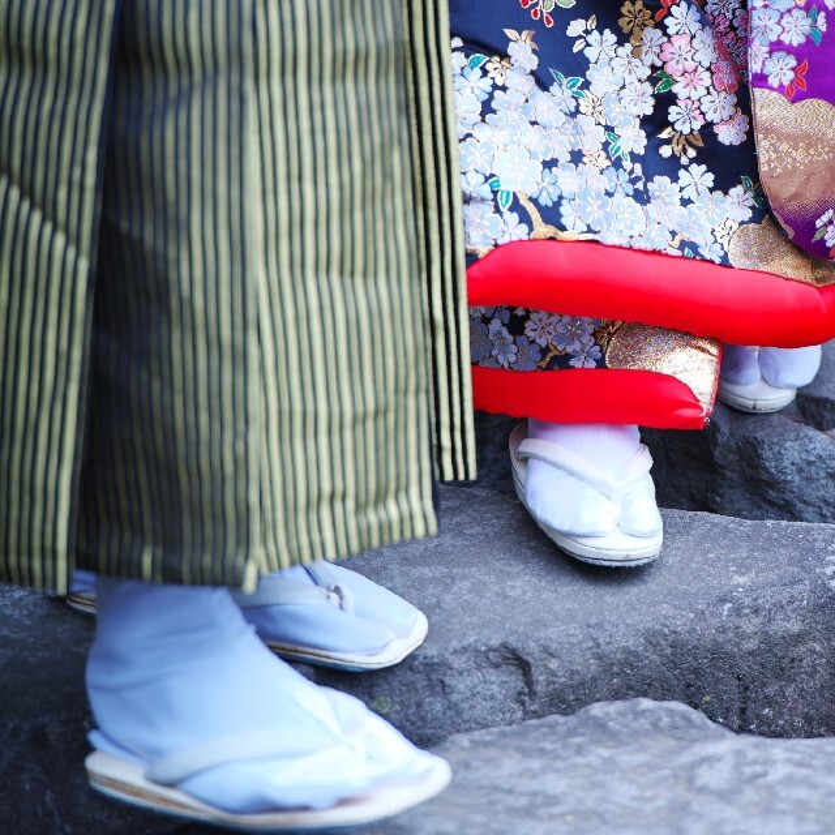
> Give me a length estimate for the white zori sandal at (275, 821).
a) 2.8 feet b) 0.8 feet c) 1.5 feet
b)
